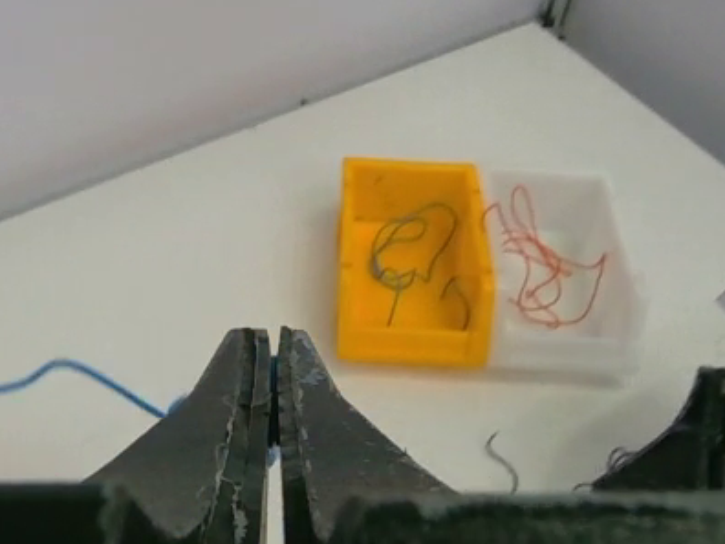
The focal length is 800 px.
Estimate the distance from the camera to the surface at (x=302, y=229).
Its depth is about 76.0 cm.
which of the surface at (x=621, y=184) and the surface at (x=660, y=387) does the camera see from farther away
Farther: the surface at (x=621, y=184)
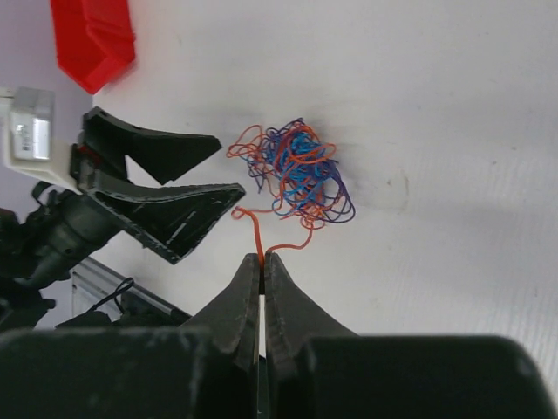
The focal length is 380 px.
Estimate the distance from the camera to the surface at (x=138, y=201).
Its depth is about 27.1 cm.
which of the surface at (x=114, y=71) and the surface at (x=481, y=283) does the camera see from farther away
Farther: the surface at (x=114, y=71)
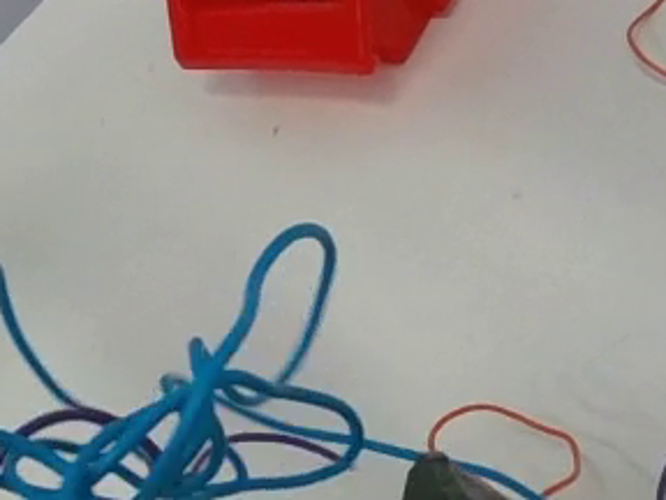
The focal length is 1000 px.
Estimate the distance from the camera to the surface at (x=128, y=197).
Its depth is about 50.4 cm.
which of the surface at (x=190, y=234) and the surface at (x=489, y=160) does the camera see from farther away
Farther: the surface at (x=190, y=234)
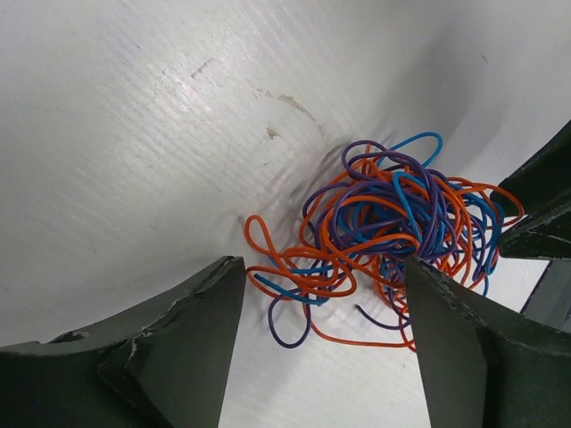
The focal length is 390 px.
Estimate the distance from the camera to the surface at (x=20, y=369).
Its depth is about 4.9 cm.
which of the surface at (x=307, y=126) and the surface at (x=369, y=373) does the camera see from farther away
Farther: the surface at (x=369, y=373)
